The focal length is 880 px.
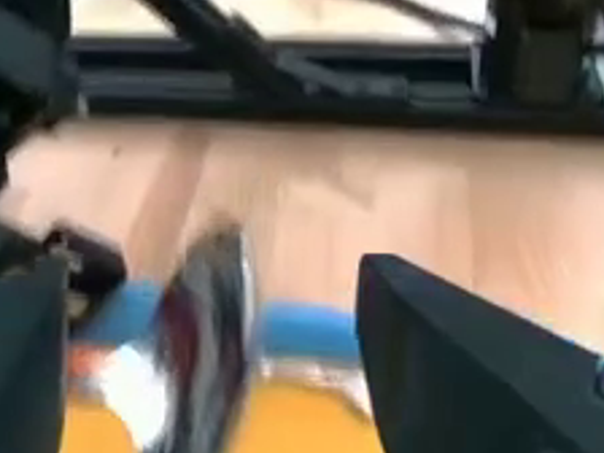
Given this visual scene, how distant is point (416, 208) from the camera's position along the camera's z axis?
0.46 m

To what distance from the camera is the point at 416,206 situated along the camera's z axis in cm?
46.2

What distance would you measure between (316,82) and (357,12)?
138 mm

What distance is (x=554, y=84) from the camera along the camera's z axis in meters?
0.49

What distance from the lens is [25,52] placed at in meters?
0.30

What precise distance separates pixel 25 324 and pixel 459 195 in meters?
0.40

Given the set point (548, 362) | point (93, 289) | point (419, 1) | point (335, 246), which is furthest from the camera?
point (419, 1)

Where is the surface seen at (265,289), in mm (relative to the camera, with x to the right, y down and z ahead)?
(-19, 30, 423)

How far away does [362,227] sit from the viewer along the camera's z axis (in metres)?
0.45

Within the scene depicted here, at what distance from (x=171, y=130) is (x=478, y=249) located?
0.19 meters

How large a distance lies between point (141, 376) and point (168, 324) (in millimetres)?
11

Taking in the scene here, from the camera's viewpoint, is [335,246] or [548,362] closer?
[548,362]

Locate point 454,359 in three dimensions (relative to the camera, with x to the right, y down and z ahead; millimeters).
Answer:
(13, 12, 85)

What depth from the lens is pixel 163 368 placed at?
143mm

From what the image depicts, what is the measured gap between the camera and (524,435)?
0.08 meters

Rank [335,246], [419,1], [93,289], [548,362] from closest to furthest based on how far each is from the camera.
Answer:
[548,362], [93,289], [335,246], [419,1]

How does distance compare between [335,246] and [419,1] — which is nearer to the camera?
[335,246]

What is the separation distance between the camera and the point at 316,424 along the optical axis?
34.5 centimetres

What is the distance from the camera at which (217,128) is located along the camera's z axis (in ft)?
1.69

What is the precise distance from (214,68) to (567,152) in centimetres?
20.3

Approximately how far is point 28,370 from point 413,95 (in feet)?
1.44

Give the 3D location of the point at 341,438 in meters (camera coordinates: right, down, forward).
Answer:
(0.012, 0.078, 0.342)
